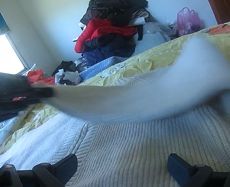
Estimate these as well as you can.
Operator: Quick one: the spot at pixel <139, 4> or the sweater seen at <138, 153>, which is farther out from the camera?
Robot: the spot at pixel <139, 4>
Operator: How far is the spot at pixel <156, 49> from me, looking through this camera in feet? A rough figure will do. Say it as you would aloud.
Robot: two feet
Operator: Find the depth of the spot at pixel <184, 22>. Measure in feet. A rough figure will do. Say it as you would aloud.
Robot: five feet
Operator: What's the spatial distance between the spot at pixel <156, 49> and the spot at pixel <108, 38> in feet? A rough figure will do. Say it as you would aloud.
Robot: four feet
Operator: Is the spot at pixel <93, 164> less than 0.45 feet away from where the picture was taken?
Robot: no
